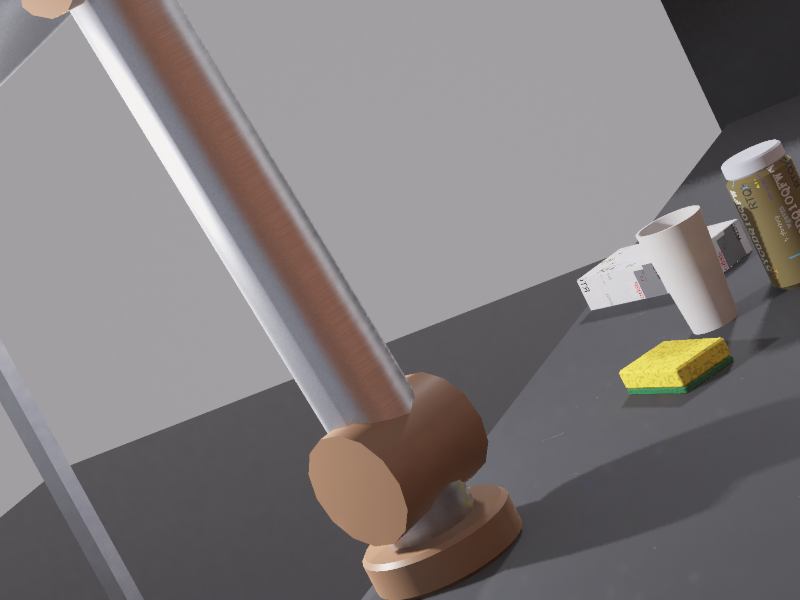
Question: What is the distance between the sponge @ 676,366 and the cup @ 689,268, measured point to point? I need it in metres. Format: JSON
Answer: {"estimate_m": 0.16}

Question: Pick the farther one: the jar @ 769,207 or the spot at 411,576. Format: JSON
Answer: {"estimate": "jar @ 769,207"}

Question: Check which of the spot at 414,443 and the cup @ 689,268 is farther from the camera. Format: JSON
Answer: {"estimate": "cup @ 689,268"}

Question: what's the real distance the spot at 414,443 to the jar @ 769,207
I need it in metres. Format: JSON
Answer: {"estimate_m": 0.50}

